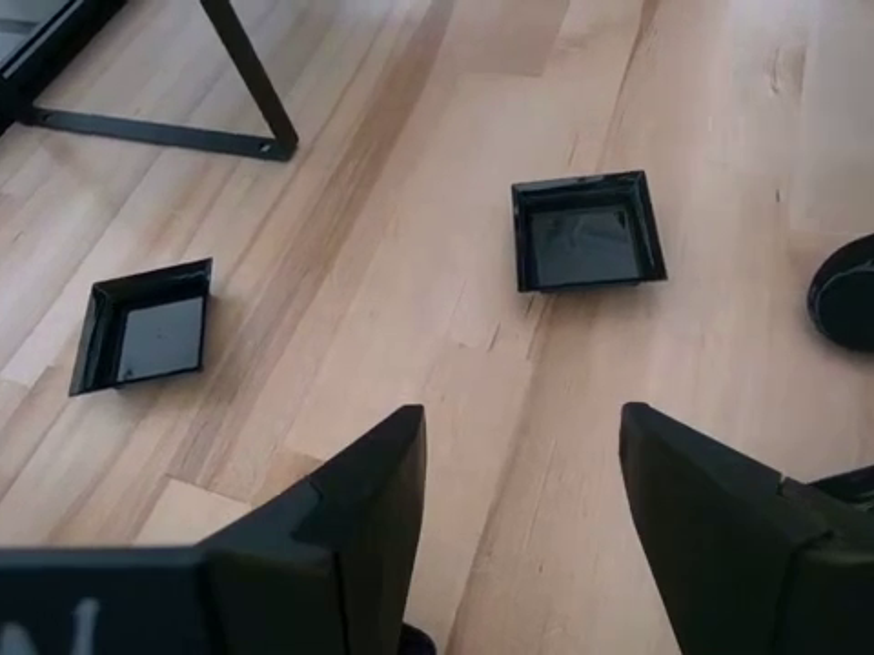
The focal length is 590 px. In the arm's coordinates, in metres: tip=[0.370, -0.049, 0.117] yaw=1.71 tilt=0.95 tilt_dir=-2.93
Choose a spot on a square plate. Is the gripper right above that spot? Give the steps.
Square plate: pixel (144, 328)
Where the gripper would land: (539, 577)
Offset right in the picture ≈ -0.185 m
Offset up in the picture ≈ 0.117 m
Picture right, in the arm's axes = (cos(yaw), sin(yaw)) = (cos(1.71), sin(1.71)) = (-0.139, 0.990)
Picture up, in the arm's axes = (-sin(yaw), cos(yaw)) = (-0.990, -0.139)
Move = offset right * picture right + offset up * picture up = -0.185 * (-0.139, 0.990) + 0.117 * (-0.990, -0.139) = (-0.090, -0.199) m
Goal = tip + move = (0.370, -0.049) + (-0.090, -0.199) = (0.280, -0.248) m
Length of the move = sqrt((-0.090)^2 + (-0.199)^2) = 0.218 m
Lined up (within 0.02 m)? 0.218 >= 0.02, so no
